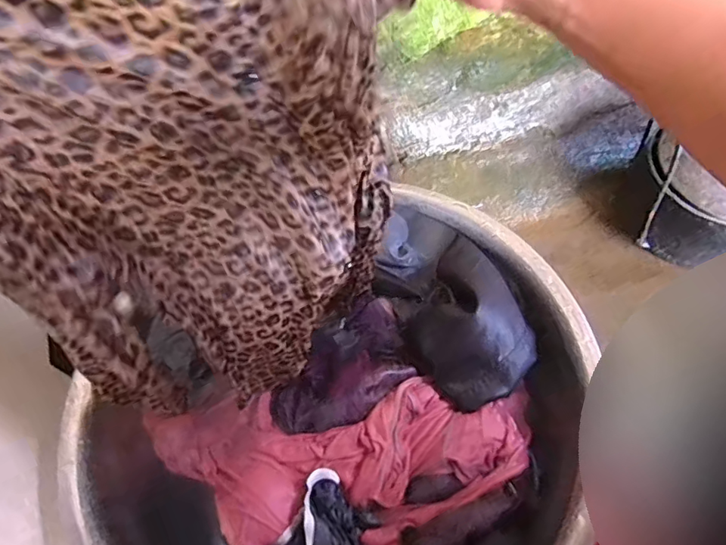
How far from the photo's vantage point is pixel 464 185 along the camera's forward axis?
964 mm

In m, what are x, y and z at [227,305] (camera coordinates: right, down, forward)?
(-0.141, 0.034, 0.523)

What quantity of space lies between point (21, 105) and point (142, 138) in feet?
0.24

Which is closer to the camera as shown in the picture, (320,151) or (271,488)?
(320,151)

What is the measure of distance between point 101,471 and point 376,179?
479 millimetres

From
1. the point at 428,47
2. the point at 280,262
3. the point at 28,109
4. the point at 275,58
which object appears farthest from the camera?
the point at 428,47

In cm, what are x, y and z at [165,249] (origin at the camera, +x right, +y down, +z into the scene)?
(-17.7, -2.1, 45.2)

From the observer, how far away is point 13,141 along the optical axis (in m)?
0.32

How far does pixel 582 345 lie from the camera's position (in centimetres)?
64.2

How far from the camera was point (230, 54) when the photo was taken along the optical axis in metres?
0.35

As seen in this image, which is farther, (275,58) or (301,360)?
(301,360)

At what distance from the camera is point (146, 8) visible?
12.09 inches

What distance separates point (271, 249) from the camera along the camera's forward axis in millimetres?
488

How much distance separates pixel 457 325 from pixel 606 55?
434 millimetres

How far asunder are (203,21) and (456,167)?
69.6cm

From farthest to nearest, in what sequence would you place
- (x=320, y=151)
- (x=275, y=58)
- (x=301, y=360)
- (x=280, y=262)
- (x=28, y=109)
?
(x=301, y=360)
(x=280, y=262)
(x=320, y=151)
(x=275, y=58)
(x=28, y=109)

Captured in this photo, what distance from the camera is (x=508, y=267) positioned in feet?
2.39

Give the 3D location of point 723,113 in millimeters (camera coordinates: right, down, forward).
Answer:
(166, -73, 232)

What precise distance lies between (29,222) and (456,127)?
0.76 meters

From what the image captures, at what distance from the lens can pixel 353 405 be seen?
2.078ft

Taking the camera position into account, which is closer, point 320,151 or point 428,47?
point 320,151

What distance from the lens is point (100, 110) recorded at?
1.094 feet
